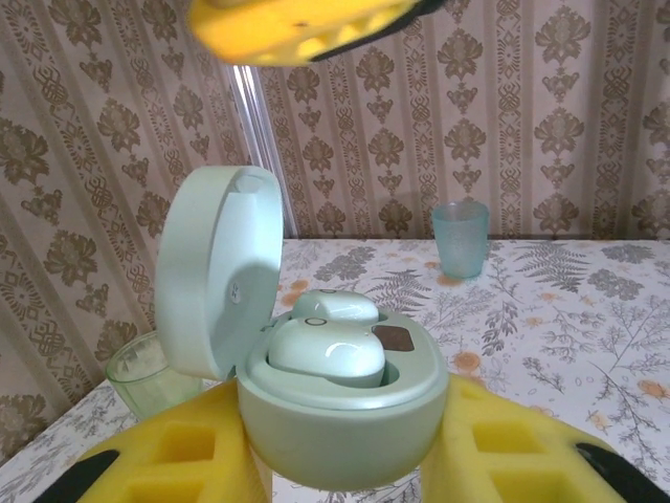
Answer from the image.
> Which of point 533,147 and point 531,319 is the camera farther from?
point 533,147
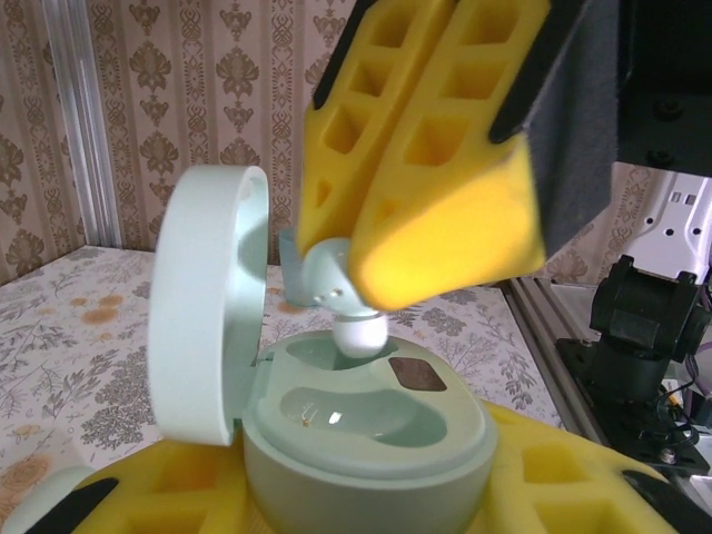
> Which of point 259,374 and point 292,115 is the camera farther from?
point 292,115
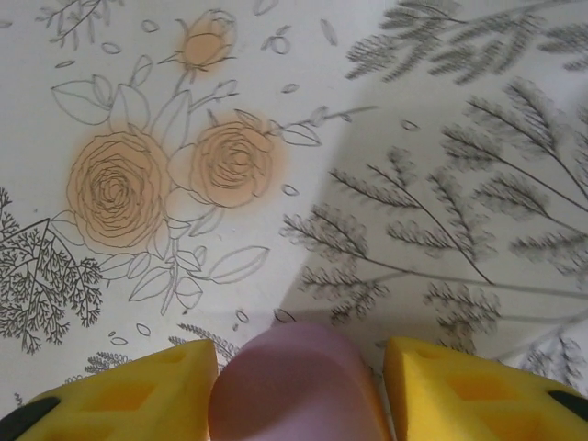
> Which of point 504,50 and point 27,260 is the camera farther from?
point 27,260
